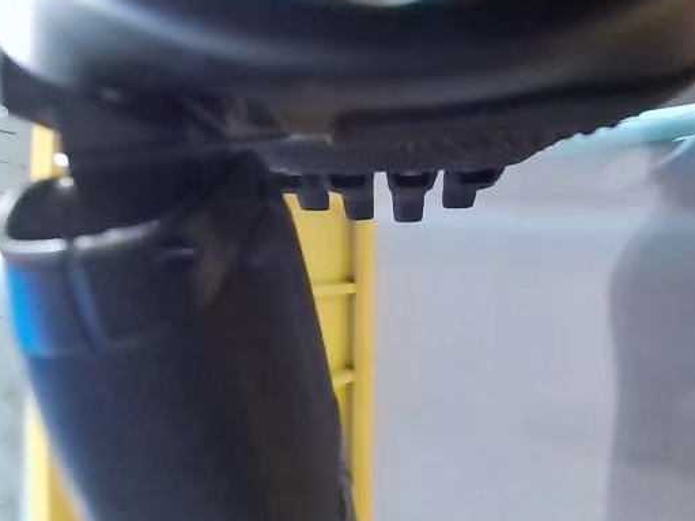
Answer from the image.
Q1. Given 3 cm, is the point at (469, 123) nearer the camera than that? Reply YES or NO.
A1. NO

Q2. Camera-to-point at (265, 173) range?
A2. 6.2 cm

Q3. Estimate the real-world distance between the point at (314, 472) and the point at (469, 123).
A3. 6.3 cm

